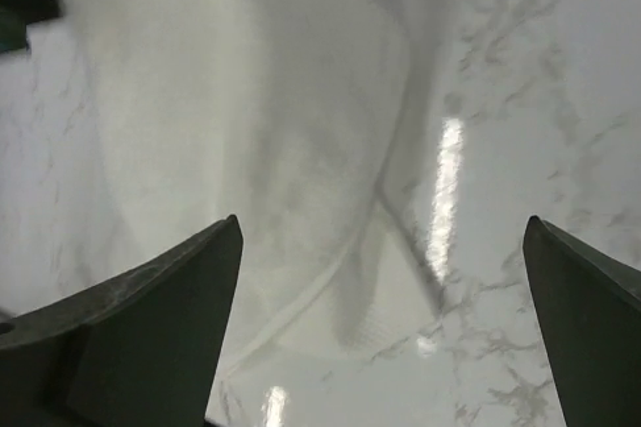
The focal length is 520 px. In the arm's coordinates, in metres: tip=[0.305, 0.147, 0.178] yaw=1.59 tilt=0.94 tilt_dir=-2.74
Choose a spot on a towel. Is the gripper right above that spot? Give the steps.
Towel: at (248, 73)
Spot straight below the gripper: (514, 191)
Gap right in the image ≈ -0.098 m
Gap up in the image ≈ 0.061 m
Image right, in the arm's axes = (cos(yaw), sin(yaw)) = (cos(1.59), sin(1.59)) = (-0.019, 1.000)
Image up, in the arm's axes = (-sin(yaw), cos(yaw)) = (-1.000, -0.019)
Move = gap right · image right + gap up · image up = -0.098 · (-0.019, 1.000) + 0.061 · (-1.000, -0.019) = (-0.059, -0.099) m
Target = tip + move = (0.305, 0.147) + (-0.059, -0.099) = (0.246, 0.048) m
Length of the move = √((-0.059)² + (-0.099)²) = 0.115 m
Lined up (within 0.02 m)? 0.115 ≥ 0.02, so no
